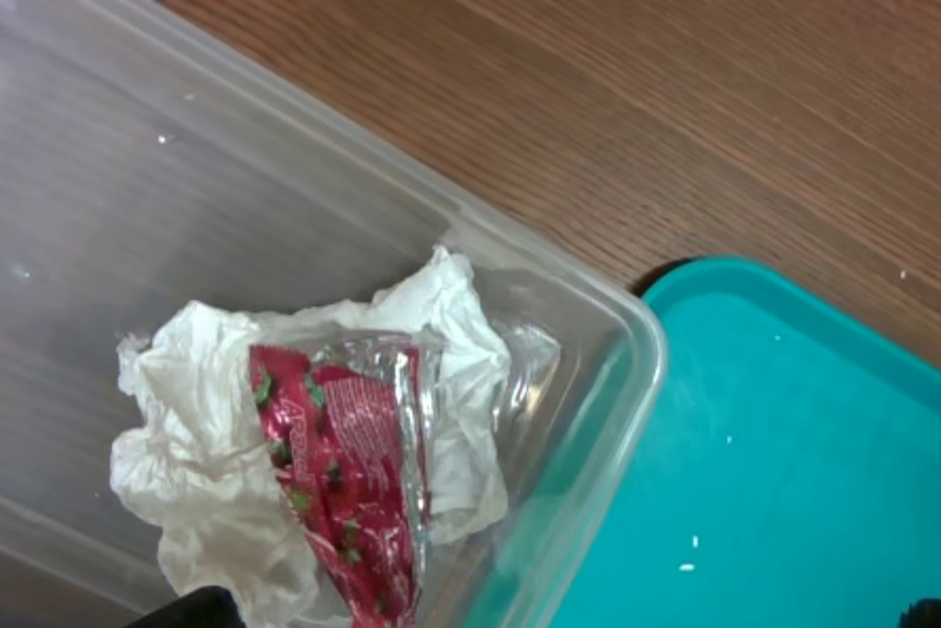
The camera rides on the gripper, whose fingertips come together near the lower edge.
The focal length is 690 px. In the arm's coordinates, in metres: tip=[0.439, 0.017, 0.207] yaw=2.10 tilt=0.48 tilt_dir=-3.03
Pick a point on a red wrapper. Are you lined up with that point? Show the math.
Red wrapper: pixel (343, 400)
Going straight down, the gripper lands at: (477, 457)
Gap right in the picture ≈ -0.048 m
Gap up in the picture ≈ 0.023 m
Picture right, in the arm's axes = (cos(yaw), sin(yaw)) = (cos(2.10), sin(2.10)) = (-0.505, 0.863)
Picture up, in the arm's axes = (-sin(yaw), cos(yaw)) = (-0.863, -0.505)
Move = gap right × picture right + gap up × picture up = -0.048 × (-0.505, 0.863) + 0.023 × (-0.863, -0.505) = (0.004, -0.053) m
Goal = tip + move = (0.439, 0.017) + (0.004, -0.053) = (0.443, -0.036) m
Length of the move = √(0.004² + (-0.053)²) = 0.053 m
Lined up (within 0.02 m)? 0.053 ≥ 0.02, so no
